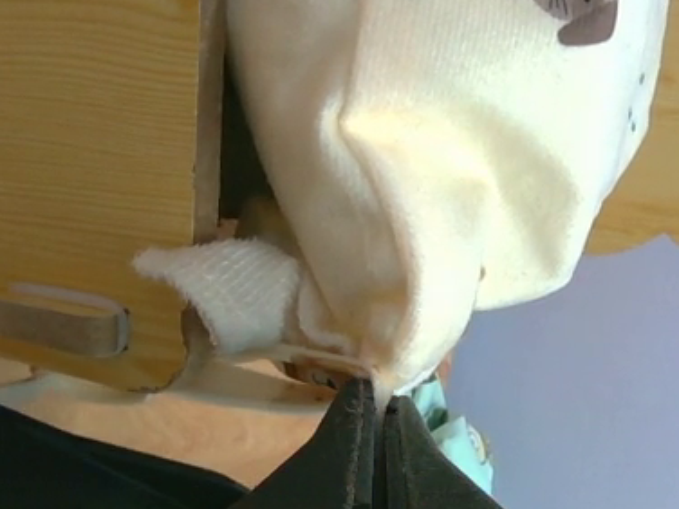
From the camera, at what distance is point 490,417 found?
829mm

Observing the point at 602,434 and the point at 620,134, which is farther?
the point at 602,434

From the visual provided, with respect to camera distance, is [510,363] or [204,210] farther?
[510,363]

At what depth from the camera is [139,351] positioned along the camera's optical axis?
164mm

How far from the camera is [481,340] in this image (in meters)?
0.855

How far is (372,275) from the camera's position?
145 millimetres

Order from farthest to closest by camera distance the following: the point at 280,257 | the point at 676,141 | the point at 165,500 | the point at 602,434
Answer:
the point at 602,434, the point at 676,141, the point at 165,500, the point at 280,257

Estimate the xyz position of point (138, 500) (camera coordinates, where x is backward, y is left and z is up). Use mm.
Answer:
(-176, 51, -62)

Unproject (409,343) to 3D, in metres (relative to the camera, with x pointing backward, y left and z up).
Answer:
(-0.141, -0.014, -0.018)

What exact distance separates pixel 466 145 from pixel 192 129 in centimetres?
5.7

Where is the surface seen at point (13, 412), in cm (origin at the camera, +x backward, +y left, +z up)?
(-17.0, 7.8, -3.8)

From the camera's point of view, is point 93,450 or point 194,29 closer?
point 194,29

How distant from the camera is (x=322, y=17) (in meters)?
0.142

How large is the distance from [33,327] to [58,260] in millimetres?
17

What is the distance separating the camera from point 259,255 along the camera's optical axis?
0.516 ft

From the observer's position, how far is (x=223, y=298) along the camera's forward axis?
0.497 ft

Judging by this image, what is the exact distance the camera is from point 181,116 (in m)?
0.153

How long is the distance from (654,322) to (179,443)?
0.616m

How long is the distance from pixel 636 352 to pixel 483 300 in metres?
0.699

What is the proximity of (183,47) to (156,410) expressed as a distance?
213 millimetres

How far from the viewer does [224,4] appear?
153 mm

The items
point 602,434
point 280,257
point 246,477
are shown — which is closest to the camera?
point 280,257

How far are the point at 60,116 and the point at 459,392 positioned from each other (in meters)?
0.744
